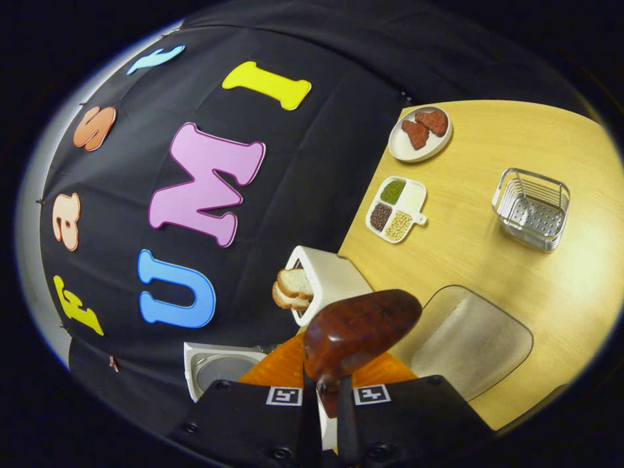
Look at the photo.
Operator: How far is the surface at [478, 304] from me, looking through this camera?
Options: 121 millimeters | 242 millimeters | 343 millimeters | 172 millimeters
Robot: 242 millimeters
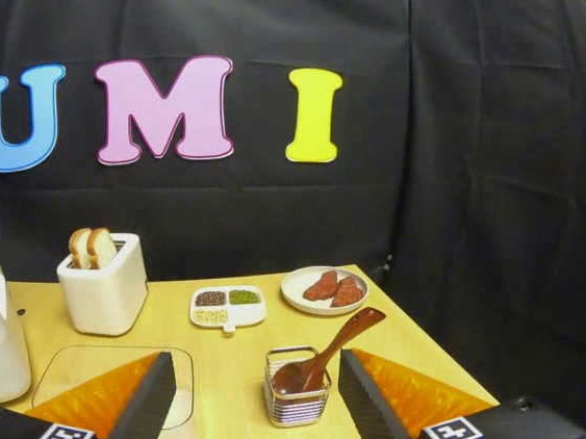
Operator: How far is the surface at [245, 352] from me, looking through this camera?
Options: 559 millimeters | 905 millimeters
Robot: 559 millimeters
